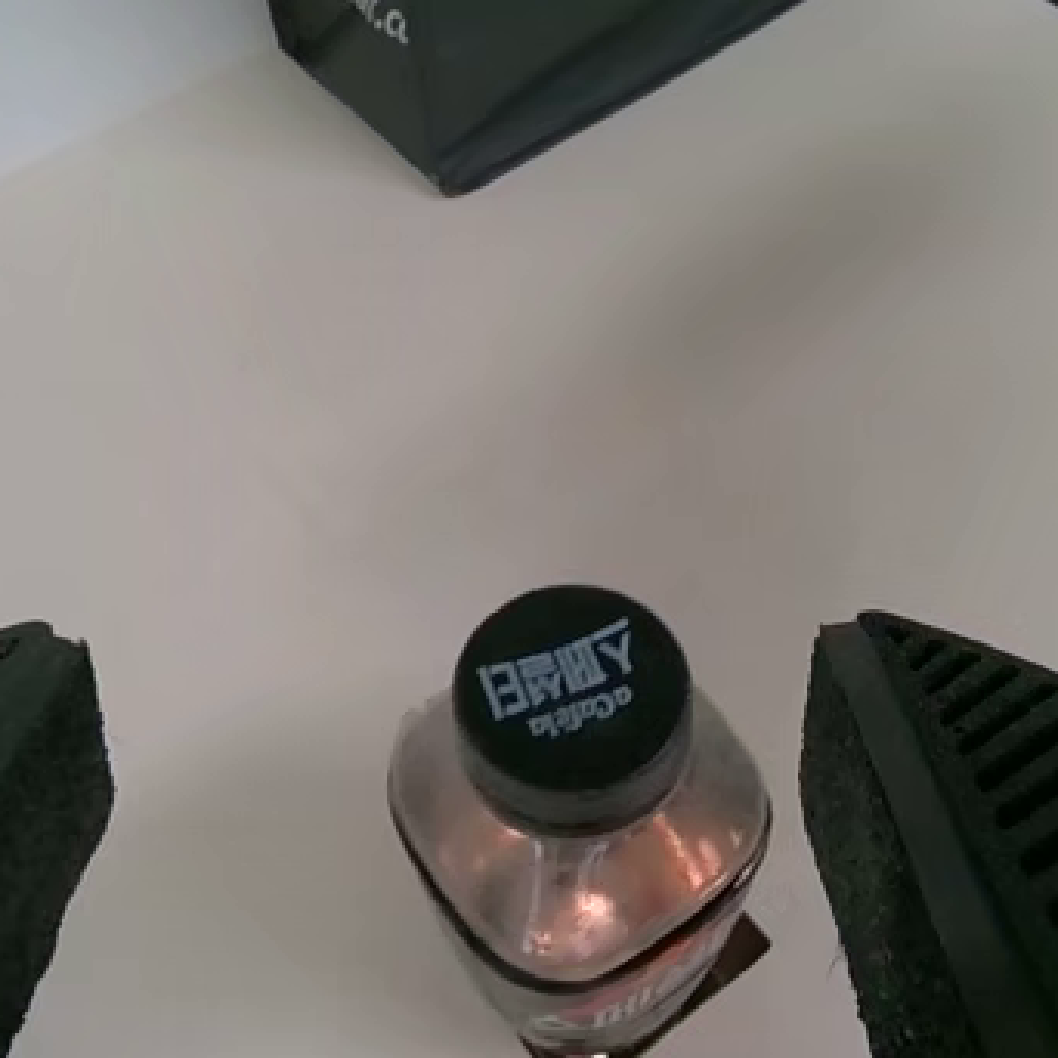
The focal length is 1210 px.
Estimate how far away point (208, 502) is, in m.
0.418
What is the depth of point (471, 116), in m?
0.478
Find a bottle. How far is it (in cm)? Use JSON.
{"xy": [580, 808], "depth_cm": 18.8}
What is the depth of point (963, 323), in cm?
44.6
